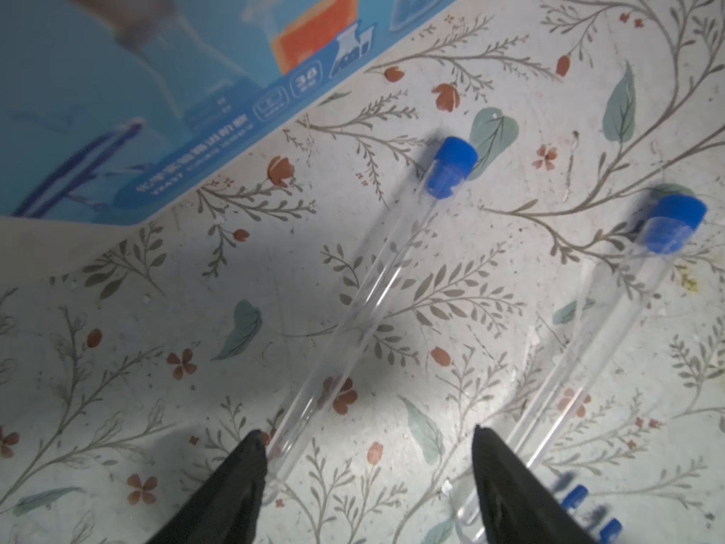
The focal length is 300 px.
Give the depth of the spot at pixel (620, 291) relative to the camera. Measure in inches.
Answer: Approximately 5 in.
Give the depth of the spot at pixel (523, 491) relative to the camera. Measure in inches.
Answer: Approximately 3 in.
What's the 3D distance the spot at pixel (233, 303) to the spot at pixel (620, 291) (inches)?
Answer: Just about 7 in.
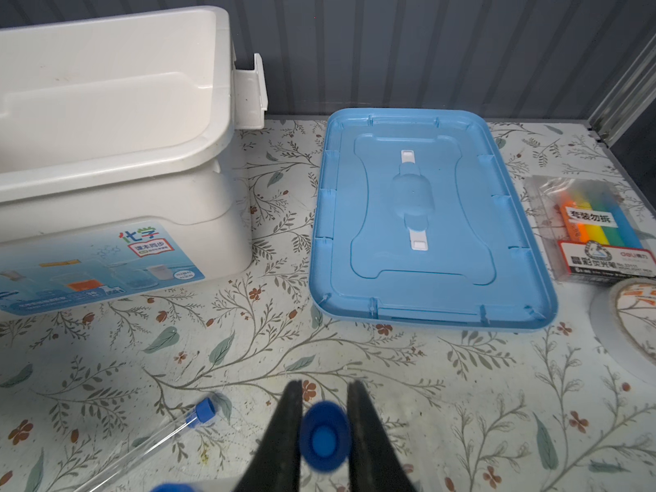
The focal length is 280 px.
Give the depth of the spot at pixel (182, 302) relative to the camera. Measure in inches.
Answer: Approximately 12 in.
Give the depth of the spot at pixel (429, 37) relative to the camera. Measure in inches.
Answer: Approximately 16 in.
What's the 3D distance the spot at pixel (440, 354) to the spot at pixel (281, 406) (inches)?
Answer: Just about 9 in.
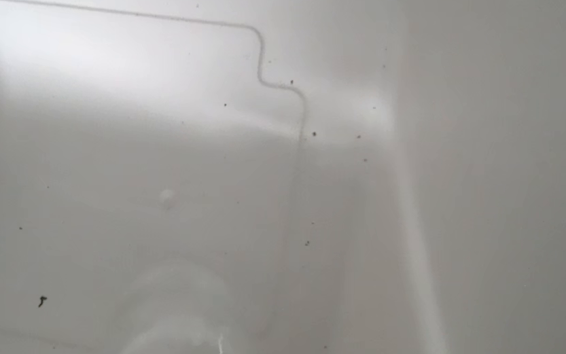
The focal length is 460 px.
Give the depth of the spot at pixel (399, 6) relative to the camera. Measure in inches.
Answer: Approximately 7 in.
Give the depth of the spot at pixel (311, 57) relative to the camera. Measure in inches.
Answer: Approximately 7 in.
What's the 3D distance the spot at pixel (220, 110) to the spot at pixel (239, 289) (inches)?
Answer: Just about 3 in.
